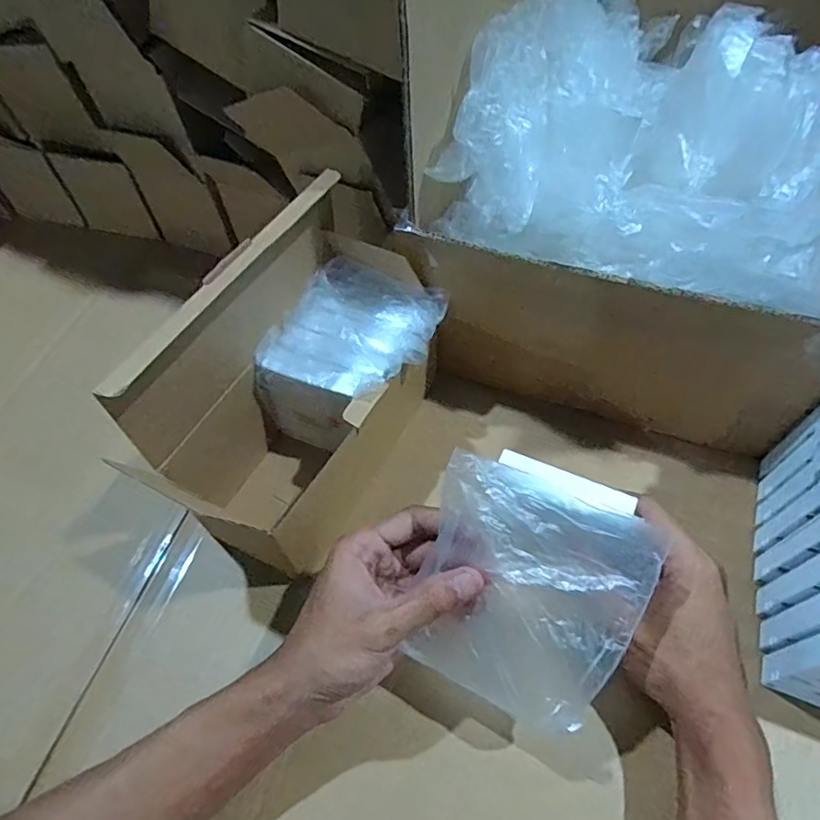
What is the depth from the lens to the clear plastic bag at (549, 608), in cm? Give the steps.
Edges: (575, 475), (478, 696)
True size across the view ≈ 13.1 cm
Size in pixels = √((575 − 478)² + (696 − 475)²) = 241 px
Focal length ≈ 560 px
Depth = focal length × true size / size in pixels = 560 × 13.1 / 241 = 30.4 cm
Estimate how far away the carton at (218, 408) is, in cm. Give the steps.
Edges: (164, 494), (405, 258)
True size across the view ≈ 23.4 cm
Size in pixels = √((405 − 164)² + (494 − 258)²) = 337 px
Depth = focal length × true size / size in pixels = 560 × 23.4 / 337 = 38.9 cm
